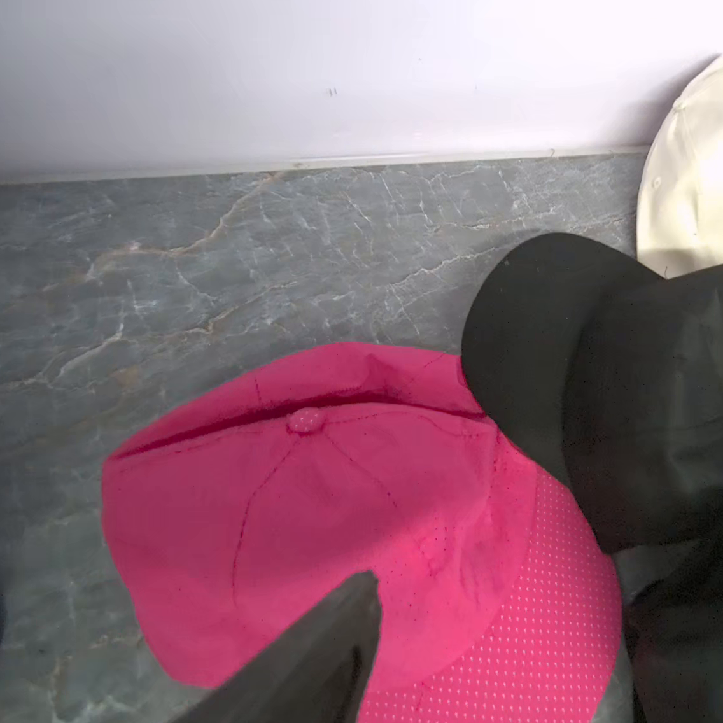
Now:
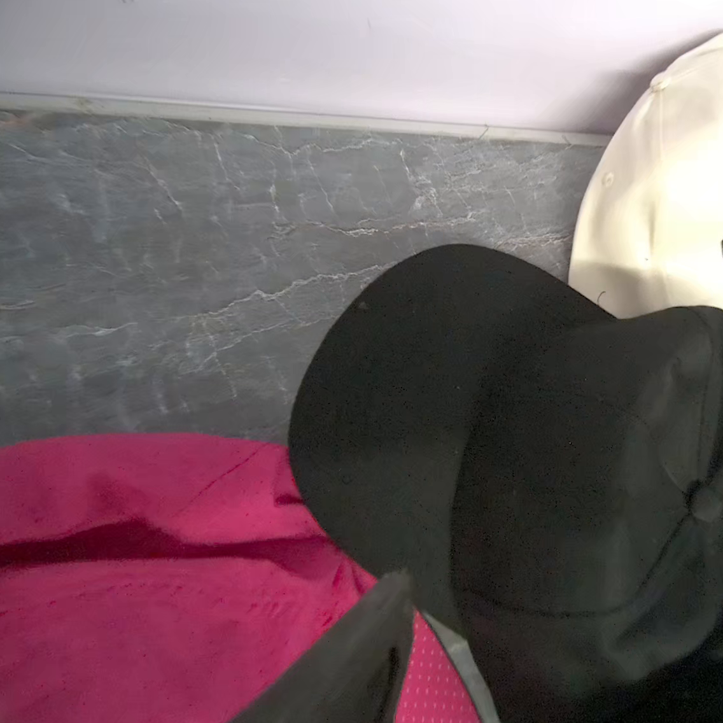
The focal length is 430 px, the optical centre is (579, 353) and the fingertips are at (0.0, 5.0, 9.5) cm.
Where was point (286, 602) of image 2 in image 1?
[477, 434]
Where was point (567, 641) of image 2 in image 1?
[641, 455]
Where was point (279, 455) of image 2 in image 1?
[455, 360]
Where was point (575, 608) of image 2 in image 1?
[648, 426]
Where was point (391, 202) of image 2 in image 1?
[497, 206]
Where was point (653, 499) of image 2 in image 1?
[707, 377]
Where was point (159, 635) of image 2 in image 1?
[415, 438]
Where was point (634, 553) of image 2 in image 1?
[692, 402]
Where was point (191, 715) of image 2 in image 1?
[438, 494]
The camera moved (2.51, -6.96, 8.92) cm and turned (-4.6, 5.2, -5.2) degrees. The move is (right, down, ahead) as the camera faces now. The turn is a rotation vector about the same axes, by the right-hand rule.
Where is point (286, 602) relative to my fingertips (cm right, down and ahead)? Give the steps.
Match in image 1: (477, 434)
Lens distortion: small
Corrected for the turn = (477, 434) rotated by (4.6, -5.2, 5.2) degrees = (431, 389)
Shift in y = 389 - 602 = -213 px
Pixels from centre = 389 - 353 = 36 px
Depth = (focal length · move down - pixels from centre · move ahead) / shift = (430 · (-6.96) - 36 · 8.92) / (-213) = (-2992.8 - 321.12) / (-213) = -3313.92 / (-213) = 15.6 cm
Right of the camera ≈ -10.7 cm
Down from the camera ≈ 8.5 cm
Offset = (right, down, depth) - fingertips = (-10.7, 8.5, 15.6) - (0.0, 5.0, 9.5) = (-10.7, 3.5, 6.1) cm
Between the fingers? no
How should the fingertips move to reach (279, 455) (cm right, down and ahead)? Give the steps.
Match in image 1: (455, 360)
Lens distortion: small
Corrected for the turn = (455, 360) rotated by (4.6, -5.2, 5.2) degrees = (413, 312)
Shift in y = 312 - 455 = -143 px
Pixels from centre = 312 - 353 = -41 px
Depth = (focal length · move down - pixels from centre · move ahead) / shift = (430 · (-6.96) - (-41) · 8.92) / (-143) = (-2992.8 - (-365.72)) / (-143) = -2627.08 / (-143) = 18.4 cm
Right of the camera ≈ -13.0 cm
Down from the camera ≈ 4.1 cm
Offset = (right, down, depth) - fingertips = (-13.0, 4.1, 18.4) - (0.0, 5.0, 9.5) = (-13.0, -0.9, 8.9) cm
Between the fingers? no
